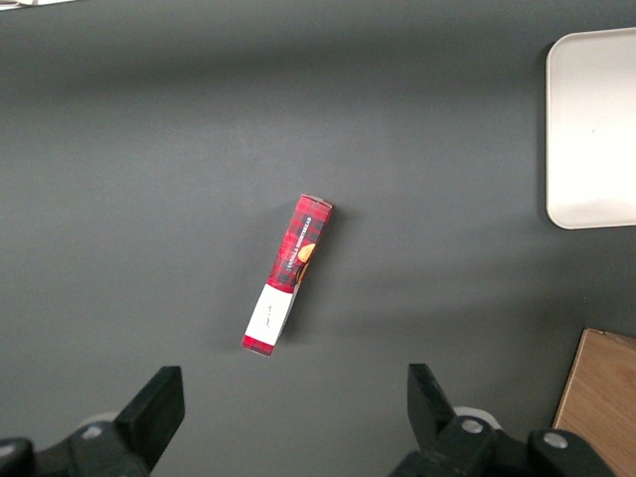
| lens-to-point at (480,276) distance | 55.6 centimeters |
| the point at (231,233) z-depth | 56.1 centimeters |
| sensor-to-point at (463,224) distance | 54.9 centimeters |
